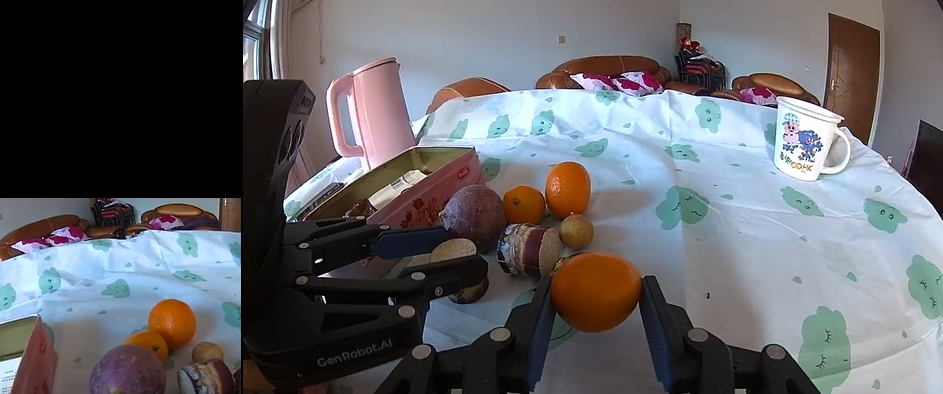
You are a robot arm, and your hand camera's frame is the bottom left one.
Which lies at a shorter distance from the camera: the small tan fruit seen at (x=206, y=352) or the purple round fruit seen at (x=128, y=379)? Answer: The purple round fruit.
What distance separates the point at (x=109, y=258) from the camera? Answer: Roughly 416 millimetres.
Is the point at (x=46, y=262) less than 240 millimetres from the camera? Answer: No.
